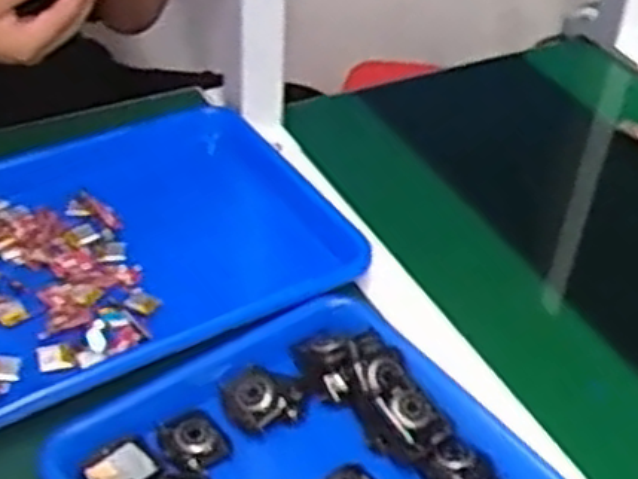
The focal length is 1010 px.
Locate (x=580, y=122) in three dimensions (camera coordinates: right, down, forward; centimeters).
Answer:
(30.1, -13.4, 115.0)

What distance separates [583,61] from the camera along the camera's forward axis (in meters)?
1.07

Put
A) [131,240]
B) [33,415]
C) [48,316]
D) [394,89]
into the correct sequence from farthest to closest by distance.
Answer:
[394,89] > [131,240] > [48,316] > [33,415]

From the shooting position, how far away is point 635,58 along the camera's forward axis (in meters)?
1.03

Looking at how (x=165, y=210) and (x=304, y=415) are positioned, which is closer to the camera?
(x=304, y=415)

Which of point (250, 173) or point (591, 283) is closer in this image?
point (250, 173)

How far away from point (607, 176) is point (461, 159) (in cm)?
16.8

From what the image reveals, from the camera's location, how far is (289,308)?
710 millimetres

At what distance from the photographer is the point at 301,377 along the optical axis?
2.234ft

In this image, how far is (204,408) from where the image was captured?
0.66 metres

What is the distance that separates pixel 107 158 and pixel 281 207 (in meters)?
0.15

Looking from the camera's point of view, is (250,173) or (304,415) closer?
(304,415)

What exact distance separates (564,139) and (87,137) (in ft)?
1.90

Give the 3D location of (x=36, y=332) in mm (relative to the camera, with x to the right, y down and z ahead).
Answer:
(-193, 63, 699)

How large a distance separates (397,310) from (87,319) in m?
0.24

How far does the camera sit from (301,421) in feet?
2.17

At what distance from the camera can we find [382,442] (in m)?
0.64

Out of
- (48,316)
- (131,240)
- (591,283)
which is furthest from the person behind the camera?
(591,283)

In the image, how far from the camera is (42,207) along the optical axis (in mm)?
825

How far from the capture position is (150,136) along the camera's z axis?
86.0 cm

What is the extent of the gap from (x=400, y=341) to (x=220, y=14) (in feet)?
2.19

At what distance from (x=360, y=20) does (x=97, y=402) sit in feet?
3.56

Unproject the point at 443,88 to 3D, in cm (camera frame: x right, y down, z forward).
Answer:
(12.8, -15.5, 103.1)
